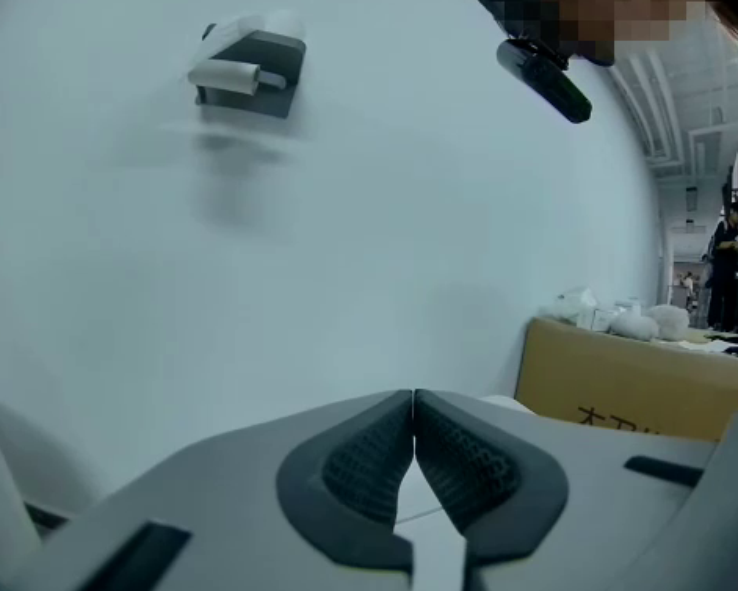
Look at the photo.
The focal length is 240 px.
the spot at pixel (425, 286) depth estimate: 500 millimetres
the spot at pixel (467, 402) depth from viewpoint: 91 millimetres
farther from viewpoint the spot at pixel (434, 337) vs the spot at pixel (262, 340): the spot at pixel (434, 337)
viewer distance to the spot at pixel (309, 209): 405 millimetres
nearest to cam (the spot at pixel (500, 378)|the spot at pixel (336, 345)): the spot at pixel (336, 345)
est. distance the spot at pixel (434, 337) to the spot at pixel (467, 402): 454 millimetres
